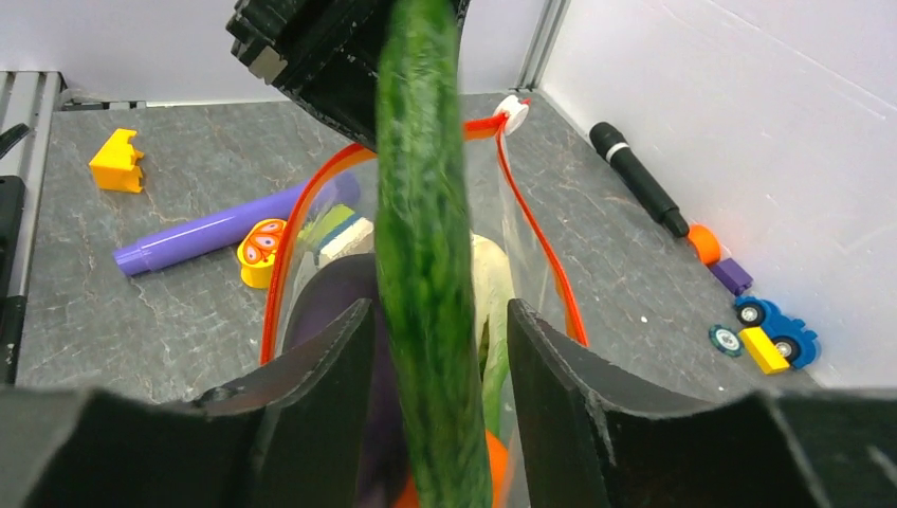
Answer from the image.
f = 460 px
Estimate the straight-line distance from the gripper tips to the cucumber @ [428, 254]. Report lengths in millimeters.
29
